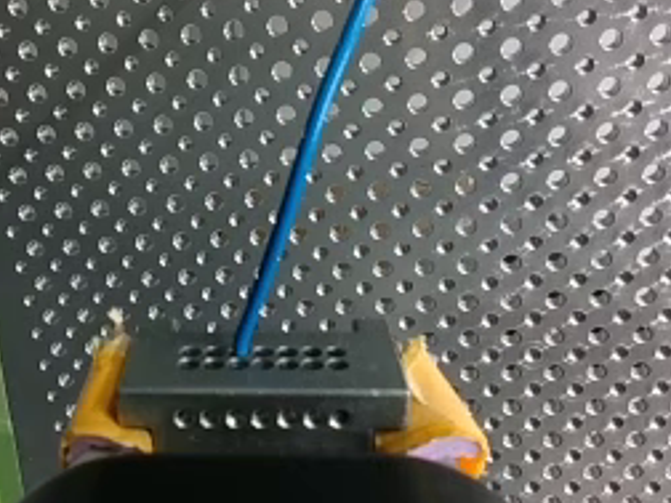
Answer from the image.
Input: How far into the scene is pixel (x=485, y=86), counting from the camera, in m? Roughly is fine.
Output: 0.36 meters.
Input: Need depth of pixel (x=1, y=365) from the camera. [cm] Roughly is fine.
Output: 44 centimeters.
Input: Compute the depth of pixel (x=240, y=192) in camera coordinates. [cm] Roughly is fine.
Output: 39 centimeters.
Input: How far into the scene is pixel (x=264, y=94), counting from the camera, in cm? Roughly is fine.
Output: 37 centimeters.
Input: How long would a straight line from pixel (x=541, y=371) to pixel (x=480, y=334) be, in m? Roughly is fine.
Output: 0.04 meters.
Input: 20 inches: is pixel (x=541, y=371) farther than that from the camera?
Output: No.
